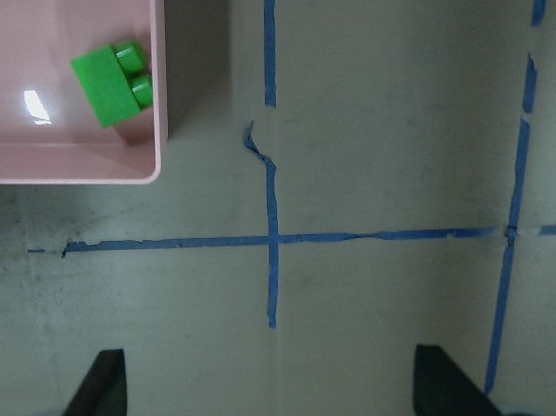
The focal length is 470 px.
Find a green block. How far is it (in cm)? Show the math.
Pixel: (118, 93)
Edge pixels: (102, 46), (132, 116)
Apparent span = √((132 − 102)² + (116 − 46)²) = 76 px
Physical span ≈ 6.2 cm
Distance = focal length × physical span ÷ apparent span = 470 × 6.2 ÷ 76 = 38.3 cm
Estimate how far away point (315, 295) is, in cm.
49.5
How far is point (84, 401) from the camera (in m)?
0.114
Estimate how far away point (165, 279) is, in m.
0.491
